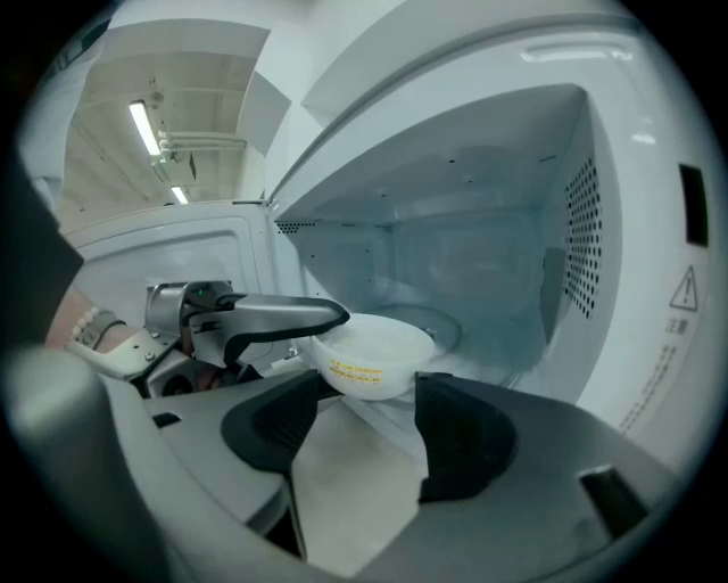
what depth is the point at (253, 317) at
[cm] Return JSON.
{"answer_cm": 9.4}
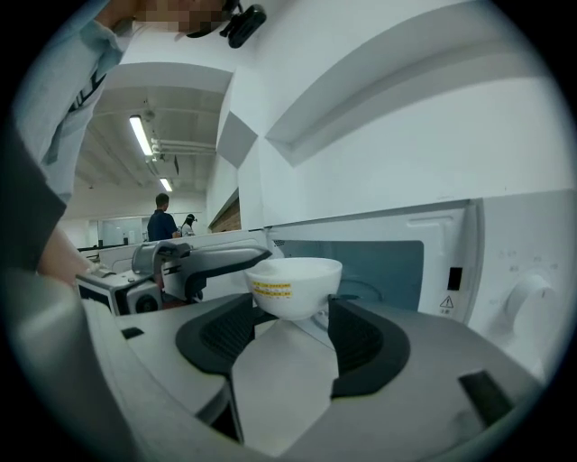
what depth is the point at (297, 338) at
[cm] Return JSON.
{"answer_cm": 24.8}
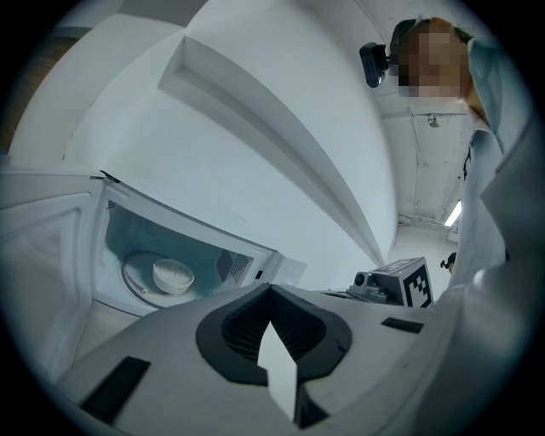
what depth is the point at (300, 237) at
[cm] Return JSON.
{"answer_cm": 75.2}
